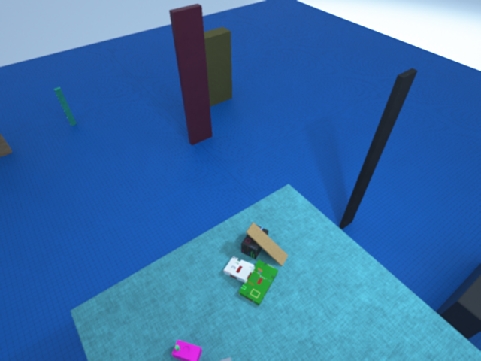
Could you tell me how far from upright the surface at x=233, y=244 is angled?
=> 90°.
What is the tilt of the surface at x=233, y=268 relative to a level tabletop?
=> 12°.
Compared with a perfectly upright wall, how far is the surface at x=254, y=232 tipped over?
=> 56°.
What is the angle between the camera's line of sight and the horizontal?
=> 46°.
